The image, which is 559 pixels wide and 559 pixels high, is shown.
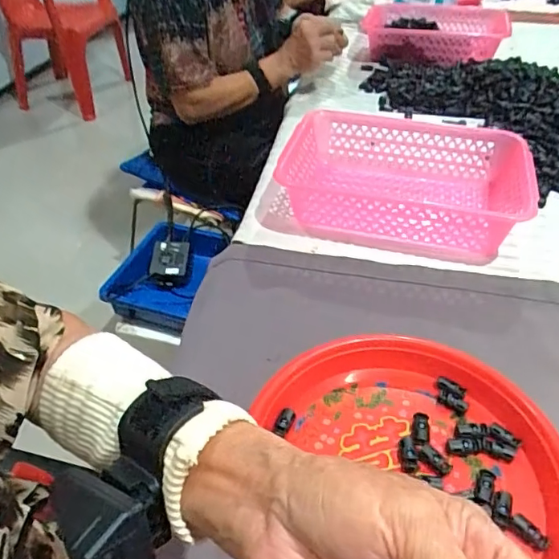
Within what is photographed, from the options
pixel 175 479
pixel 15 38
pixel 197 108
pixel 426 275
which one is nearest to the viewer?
pixel 175 479

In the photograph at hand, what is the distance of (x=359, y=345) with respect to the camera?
0.493 m

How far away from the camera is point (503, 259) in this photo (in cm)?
63.0

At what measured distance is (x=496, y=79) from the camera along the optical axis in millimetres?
941

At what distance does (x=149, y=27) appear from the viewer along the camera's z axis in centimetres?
87.6

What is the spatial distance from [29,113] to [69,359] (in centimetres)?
213.7

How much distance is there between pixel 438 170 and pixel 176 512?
0.660m

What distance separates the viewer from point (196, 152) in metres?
1.086

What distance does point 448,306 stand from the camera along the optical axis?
0.569 metres

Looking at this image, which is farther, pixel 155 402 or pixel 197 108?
pixel 197 108

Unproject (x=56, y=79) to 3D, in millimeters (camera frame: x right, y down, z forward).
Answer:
(-890, -797, 2038)

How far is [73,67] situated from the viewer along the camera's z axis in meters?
1.989

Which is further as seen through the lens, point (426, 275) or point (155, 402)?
point (426, 275)

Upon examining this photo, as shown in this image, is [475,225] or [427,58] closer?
[475,225]

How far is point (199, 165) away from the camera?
3.610 feet

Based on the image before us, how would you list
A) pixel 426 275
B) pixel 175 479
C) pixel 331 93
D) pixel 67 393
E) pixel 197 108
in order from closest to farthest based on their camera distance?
pixel 175 479, pixel 67 393, pixel 426 275, pixel 197 108, pixel 331 93

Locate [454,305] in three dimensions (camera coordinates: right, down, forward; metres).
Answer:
(0.196, 0.029, 0.571)

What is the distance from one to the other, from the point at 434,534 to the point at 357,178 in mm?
658

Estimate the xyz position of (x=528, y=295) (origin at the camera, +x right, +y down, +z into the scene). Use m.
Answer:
(0.280, 0.018, 0.575)

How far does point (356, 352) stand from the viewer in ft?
1.625

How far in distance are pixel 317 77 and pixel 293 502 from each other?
106.5 centimetres

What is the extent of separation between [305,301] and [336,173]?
0.899 ft

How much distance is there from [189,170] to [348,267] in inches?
24.53
